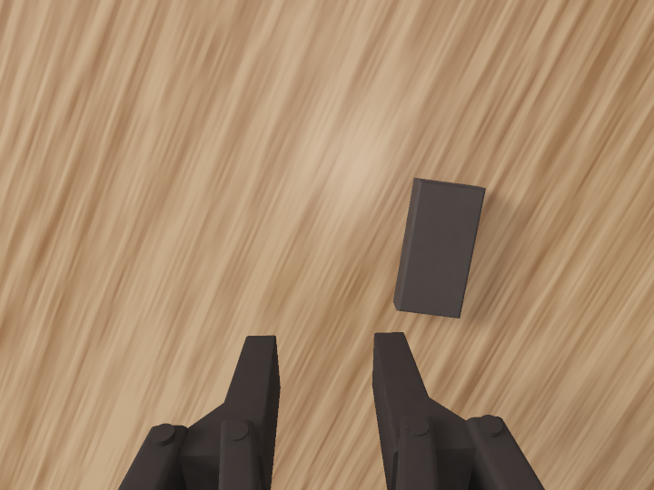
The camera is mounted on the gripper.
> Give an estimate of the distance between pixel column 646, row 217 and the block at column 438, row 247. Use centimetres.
8.0
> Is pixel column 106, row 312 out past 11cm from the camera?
Yes.
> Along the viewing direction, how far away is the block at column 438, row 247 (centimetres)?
16.1
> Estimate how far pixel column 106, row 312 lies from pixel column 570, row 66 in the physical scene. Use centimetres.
19.0
